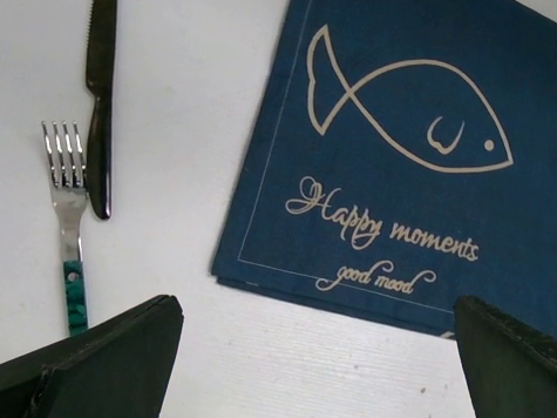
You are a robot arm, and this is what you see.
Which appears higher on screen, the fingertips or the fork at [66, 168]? The fork at [66, 168] is higher in the photo.
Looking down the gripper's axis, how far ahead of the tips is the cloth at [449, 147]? 11.1 inches or so.
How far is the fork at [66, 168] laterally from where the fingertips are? Roughly 7.6 inches left for the fork at [66, 168].
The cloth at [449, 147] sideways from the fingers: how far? Estimate: 4.7 inches right.
